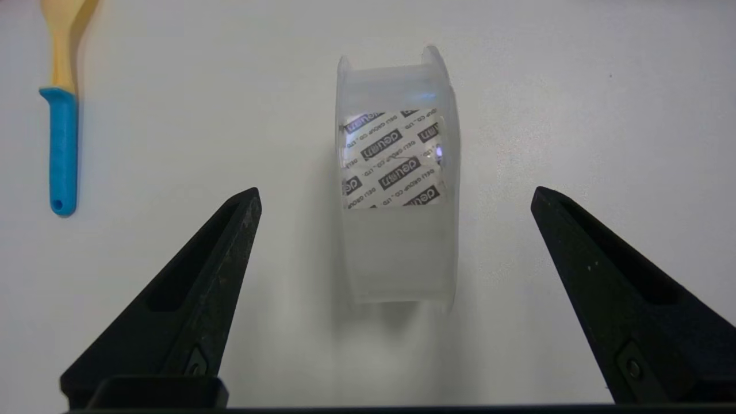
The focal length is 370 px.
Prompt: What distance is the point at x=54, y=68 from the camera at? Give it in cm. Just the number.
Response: 26.0

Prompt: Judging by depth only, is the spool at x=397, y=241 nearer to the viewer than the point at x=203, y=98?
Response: yes

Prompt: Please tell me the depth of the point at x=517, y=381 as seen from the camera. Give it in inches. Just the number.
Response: 7.6

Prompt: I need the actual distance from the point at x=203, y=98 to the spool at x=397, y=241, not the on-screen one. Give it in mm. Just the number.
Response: 188

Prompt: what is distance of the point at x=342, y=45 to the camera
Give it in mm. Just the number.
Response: 236

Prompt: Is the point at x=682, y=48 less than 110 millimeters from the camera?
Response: no

